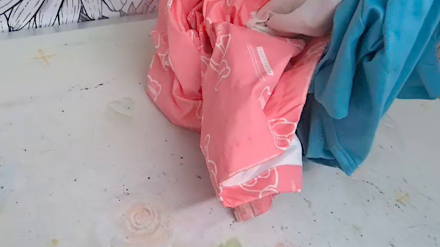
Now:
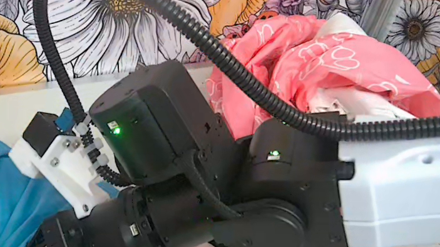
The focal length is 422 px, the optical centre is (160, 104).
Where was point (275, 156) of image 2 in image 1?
moved
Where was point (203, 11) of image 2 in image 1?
out of view
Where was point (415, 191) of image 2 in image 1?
moved
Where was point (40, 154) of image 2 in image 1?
moved
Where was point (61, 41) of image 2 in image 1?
out of view
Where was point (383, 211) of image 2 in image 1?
moved
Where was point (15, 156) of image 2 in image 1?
moved
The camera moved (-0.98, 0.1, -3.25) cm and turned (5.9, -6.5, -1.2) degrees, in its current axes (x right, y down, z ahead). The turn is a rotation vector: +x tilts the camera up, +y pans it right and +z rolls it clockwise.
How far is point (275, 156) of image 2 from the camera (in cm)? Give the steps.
Match in image 1: it moved, so can't triangulate
Depth ≈ 26.2 cm
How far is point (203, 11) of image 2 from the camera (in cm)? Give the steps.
Match in image 1: out of view, so can't triangulate
Depth ≈ 72.7 cm
